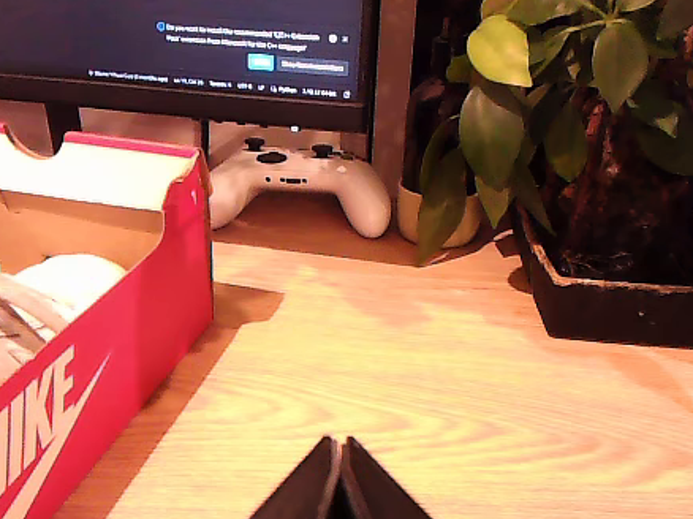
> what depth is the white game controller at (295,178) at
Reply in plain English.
I'd estimate 23.1 in.
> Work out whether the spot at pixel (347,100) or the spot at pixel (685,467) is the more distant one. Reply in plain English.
The more distant is the spot at pixel (347,100).
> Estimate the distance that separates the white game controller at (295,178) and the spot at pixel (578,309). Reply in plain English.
~10.0 in
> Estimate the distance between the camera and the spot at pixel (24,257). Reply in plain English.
Somewhere near 18.0 in.
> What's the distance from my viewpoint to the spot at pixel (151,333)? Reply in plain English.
Maybe 14.2 in.
